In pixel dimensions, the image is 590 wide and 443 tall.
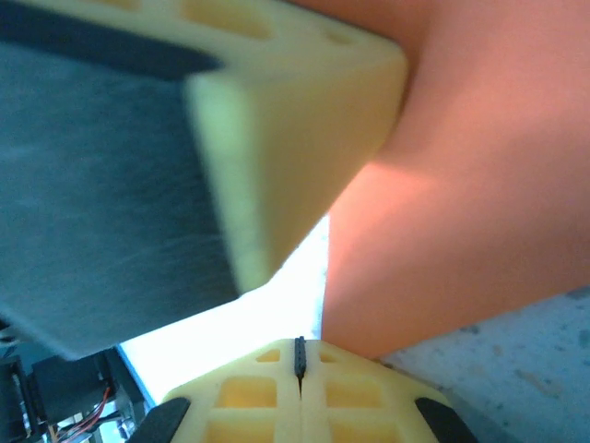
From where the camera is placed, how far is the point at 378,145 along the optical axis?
62mm

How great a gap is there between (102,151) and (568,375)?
0.216 ft

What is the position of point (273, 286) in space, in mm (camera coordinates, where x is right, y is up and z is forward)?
(-7, -18, 107)

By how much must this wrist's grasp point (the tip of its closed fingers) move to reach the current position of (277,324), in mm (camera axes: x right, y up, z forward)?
(-7, 4, 17)

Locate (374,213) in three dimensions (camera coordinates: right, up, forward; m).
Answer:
(0.016, 0.002, 0.072)

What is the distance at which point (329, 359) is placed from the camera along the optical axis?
0.08 meters

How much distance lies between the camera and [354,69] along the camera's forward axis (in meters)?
0.04

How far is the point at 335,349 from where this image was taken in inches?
3.23

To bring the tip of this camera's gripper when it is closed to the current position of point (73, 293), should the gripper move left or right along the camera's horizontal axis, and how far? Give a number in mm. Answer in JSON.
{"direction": "left", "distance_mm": 28}

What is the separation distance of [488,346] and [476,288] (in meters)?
0.01

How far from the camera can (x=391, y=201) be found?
6.9cm

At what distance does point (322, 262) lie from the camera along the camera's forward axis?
0.09 meters

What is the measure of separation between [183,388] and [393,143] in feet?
0.19

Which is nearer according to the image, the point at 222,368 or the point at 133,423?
the point at 222,368

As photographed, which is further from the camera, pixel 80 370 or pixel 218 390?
pixel 80 370

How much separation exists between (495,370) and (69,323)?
0.07 meters

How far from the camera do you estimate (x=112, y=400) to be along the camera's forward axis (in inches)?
14.49

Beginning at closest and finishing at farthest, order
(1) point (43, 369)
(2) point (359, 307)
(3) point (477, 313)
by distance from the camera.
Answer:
(3) point (477, 313)
(2) point (359, 307)
(1) point (43, 369)

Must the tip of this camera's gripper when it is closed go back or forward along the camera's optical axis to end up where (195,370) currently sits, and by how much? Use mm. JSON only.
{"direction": "forward", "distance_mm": 89}

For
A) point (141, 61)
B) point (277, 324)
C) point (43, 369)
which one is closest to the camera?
point (141, 61)

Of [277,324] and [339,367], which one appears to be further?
[277,324]

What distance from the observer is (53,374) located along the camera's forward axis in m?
0.34

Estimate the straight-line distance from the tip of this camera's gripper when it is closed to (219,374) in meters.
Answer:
0.03

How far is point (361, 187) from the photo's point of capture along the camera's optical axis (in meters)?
0.07

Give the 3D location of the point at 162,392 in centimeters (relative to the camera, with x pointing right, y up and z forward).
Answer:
(-9.3, -11.7, 25.0)

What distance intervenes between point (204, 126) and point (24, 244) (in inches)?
0.87

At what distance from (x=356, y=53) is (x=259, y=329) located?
0.10 metres
